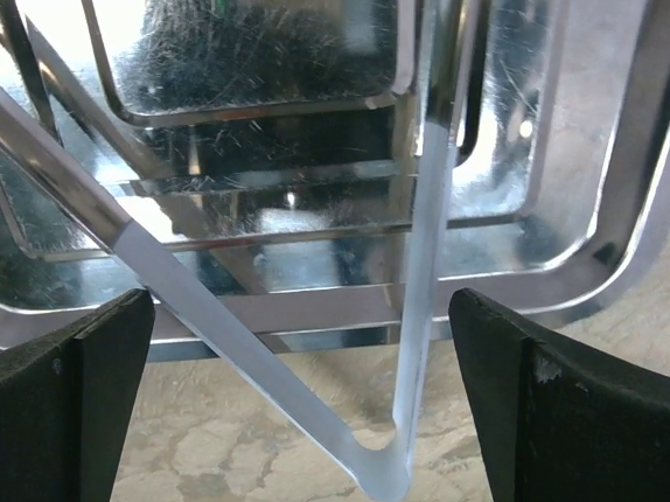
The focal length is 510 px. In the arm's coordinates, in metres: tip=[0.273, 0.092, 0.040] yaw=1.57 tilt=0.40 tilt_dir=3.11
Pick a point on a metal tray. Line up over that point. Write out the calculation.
Metal tray: at (218, 90)
Where the gripper would land: (300, 249)
Gap right in the image: about -0.023 m
Gap up in the image: about 0.055 m
Image right, in the arm's axes = (cos(yaw), sin(yaw)) = (cos(1.57), sin(1.57)) = (0.001, 1.000)
Image up, in the arm's axes = (-sin(yaw), cos(yaw)) = (-1.000, 0.001)
Move = gap right * image right + gap up * image up = -0.023 * (0.001, 1.000) + 0.055 * (-1.000, 0.001) = (-0.055, -0.023) m
New position = tip + move = (0.273, 0.092) + (-0.055, -0.023) = (0.218, 0.069) m
Distance to move = sqrt((-0.055)^2 + (-0.023)^2) = 0.060 m
Already lined up (within 0.02 m)? 0.060 >= 0.02, so no
